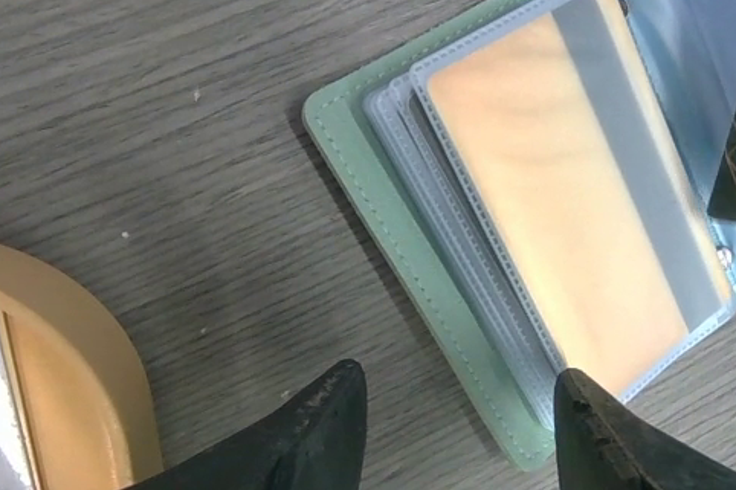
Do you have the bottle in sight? No.
At which pixel can you see the yellow dish, and how far away, in centimeters? If something is missing from the image, reply not visible. (96, 374), 10 cm
